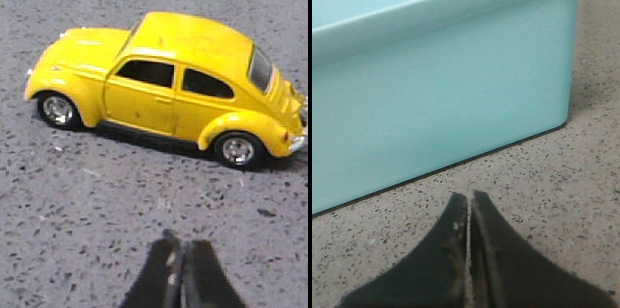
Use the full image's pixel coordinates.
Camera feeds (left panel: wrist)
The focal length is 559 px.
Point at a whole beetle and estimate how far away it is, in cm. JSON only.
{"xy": [172, 88], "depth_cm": 19.9}
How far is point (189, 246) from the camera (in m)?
0.11
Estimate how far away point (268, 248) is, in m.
0.18
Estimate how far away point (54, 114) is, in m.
0.21
